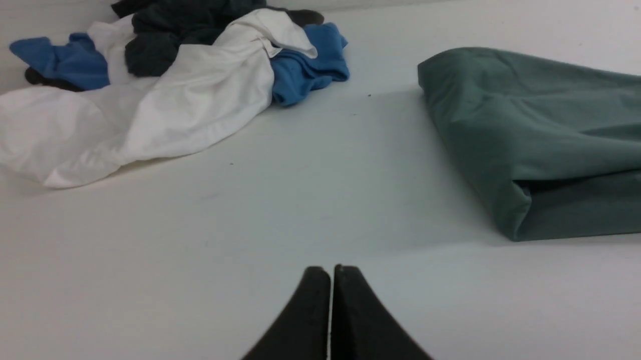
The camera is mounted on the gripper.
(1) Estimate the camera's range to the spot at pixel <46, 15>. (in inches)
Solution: 30.8 in
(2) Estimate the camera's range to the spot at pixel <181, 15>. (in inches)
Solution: 21.5 in
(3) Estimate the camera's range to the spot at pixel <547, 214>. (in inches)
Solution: 13.3 in
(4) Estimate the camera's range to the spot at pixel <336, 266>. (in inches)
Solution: 11.8 in
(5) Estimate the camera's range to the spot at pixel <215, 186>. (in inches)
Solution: 15.9 in
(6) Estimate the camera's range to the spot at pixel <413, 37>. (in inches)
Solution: 26.6 in
